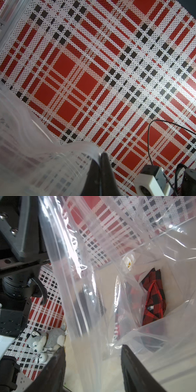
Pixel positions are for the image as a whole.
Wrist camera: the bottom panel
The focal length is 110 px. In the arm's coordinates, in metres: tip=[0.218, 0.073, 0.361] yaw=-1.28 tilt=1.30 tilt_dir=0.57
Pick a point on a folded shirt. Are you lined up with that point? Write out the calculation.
Folded shirt: pixel (153, 300)
Where the gripper would land if lowered straight down: (186, 383)
Gap right in the image ≈ 0.007 m (measured parallel to the ground, though from here the point appears left of the landing spot)
Gap up in the image ≈ 0.237 m
Image right, in the arm's axes = (cos(yaw), sin(yaw)) = (cos(-1.28), sin(-1.28)) = (0.287, -0.958)
Image up, in the arm's axes = (-sin(yaw), cos(yaw)) = (0.958, 0.287)
Move = gap right · image right + gap up · image up = 0.007 · (0.287, -0.958) + 0.237 · (0.958, 0.287) = (0.229, 0.061) m
Goal = tip + move = (0.218, 0.073) + (0.229, 0.061) = (0.447, 0.134) m
Length of the move = √(0.229² + 0.061²) = 0.237 m
Lined up (within 0.02 m)? 0.237 ≥ 0.02, so no
